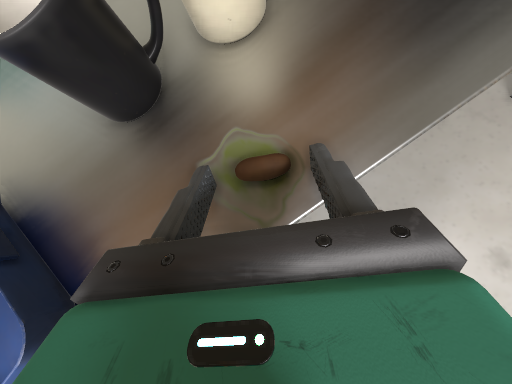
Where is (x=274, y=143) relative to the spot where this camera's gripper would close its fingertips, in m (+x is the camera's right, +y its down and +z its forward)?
(0.013, -0.022, 0.020)

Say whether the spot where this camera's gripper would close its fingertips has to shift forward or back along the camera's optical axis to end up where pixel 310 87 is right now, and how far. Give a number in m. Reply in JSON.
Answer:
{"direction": "forward", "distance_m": 0.024}

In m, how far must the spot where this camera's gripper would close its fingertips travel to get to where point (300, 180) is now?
0.037

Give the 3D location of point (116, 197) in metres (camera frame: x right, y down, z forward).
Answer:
(-0.134, 0.005, 0.191)

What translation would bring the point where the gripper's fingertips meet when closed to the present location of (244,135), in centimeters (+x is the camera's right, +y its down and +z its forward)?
(-1.3, -3.1, 2.7)

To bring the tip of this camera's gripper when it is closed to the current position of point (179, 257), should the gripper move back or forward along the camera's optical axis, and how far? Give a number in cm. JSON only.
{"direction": "back", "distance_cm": 8.6}

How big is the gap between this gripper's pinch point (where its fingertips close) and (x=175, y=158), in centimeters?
8.7

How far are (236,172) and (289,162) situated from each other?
0.042 meters

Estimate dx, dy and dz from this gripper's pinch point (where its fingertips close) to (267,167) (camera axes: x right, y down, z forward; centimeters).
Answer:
(0.6, 0.1, -0.4)

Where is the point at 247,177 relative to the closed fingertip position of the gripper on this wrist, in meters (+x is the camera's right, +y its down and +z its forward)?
(-0.009, 0.008, 0.003)

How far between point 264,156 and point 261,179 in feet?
0.059

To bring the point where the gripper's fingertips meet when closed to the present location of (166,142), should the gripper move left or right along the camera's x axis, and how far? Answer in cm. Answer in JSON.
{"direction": "left", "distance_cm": 8.9}

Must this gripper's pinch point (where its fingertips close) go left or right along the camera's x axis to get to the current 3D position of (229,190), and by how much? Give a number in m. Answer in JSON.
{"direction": "left", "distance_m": 0.026}

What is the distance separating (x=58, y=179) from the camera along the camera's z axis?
0.681 ft

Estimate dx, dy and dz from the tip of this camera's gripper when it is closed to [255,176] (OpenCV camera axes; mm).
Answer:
(-3, 8, 1)

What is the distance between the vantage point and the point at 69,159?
0.210 meters

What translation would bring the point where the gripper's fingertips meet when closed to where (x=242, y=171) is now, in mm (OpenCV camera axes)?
(-13, 4, 2)

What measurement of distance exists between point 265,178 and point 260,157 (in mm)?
17

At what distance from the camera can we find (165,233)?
0.315 feet

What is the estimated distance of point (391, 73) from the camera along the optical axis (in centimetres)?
16.5
